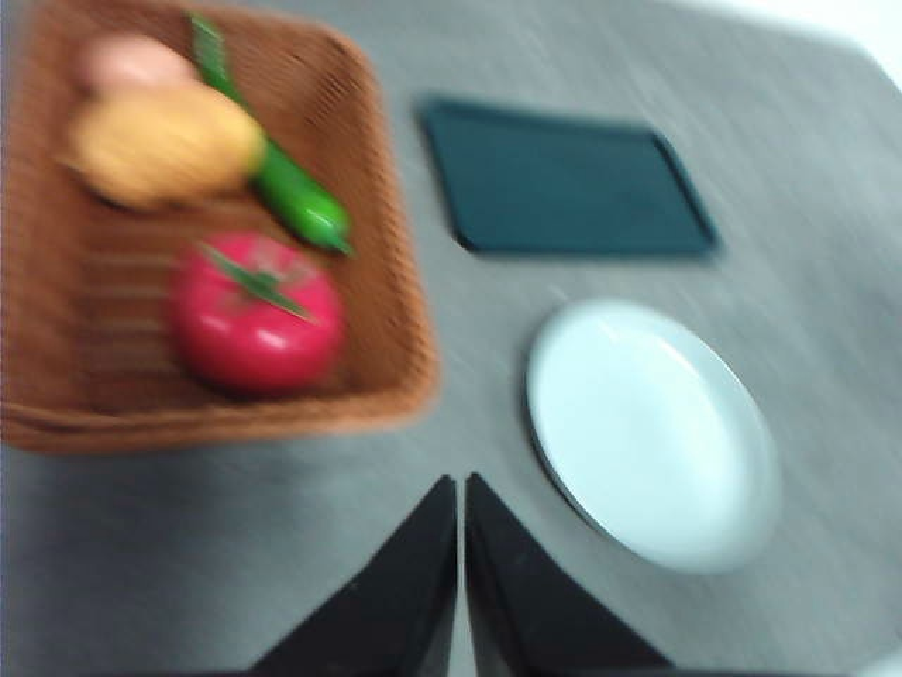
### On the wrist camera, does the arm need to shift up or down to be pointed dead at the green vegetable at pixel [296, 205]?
Up in the wrist-cam view.

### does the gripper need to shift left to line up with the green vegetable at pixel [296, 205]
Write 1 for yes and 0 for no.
1

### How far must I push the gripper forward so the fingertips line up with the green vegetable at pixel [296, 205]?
I'd say 27.3 cm.

